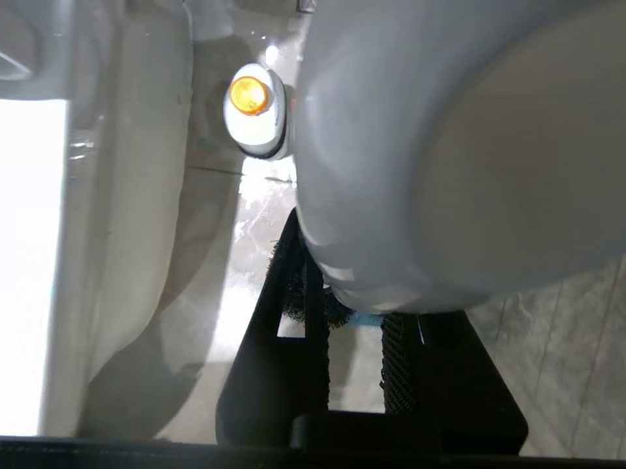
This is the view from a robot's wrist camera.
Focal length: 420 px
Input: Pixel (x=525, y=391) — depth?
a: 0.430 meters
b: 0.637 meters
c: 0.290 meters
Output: b: 0.637 meters
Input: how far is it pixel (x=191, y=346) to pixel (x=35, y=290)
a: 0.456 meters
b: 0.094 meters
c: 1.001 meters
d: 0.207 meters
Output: a: 0.456 meters
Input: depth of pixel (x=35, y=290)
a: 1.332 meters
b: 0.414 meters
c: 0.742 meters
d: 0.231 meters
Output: d: 0.231 meters
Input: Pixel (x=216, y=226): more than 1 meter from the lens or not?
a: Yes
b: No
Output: b: No
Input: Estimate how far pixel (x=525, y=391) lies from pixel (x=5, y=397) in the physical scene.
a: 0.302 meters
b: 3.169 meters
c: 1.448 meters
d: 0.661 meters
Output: d: 0.661 meters
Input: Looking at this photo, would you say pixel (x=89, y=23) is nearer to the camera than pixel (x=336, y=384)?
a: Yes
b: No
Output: a: Yes
